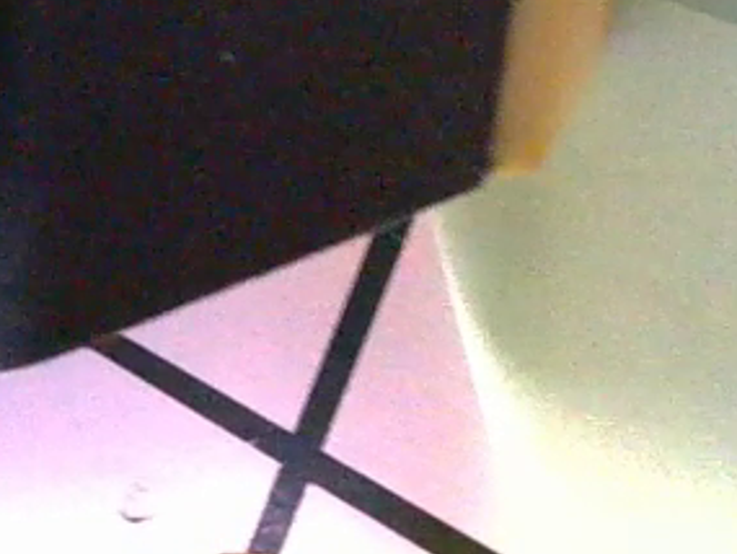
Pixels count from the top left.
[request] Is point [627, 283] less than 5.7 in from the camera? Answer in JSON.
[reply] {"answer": true}
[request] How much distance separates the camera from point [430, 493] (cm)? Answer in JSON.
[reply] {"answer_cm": 11.3}
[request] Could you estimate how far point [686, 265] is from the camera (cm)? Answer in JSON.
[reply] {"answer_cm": 10.2}
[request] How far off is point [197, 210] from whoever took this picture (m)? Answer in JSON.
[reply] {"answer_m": 0.060}
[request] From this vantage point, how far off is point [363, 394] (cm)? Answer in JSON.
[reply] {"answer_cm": 11.6}
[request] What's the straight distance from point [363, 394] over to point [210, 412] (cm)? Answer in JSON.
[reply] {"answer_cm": 2.0}
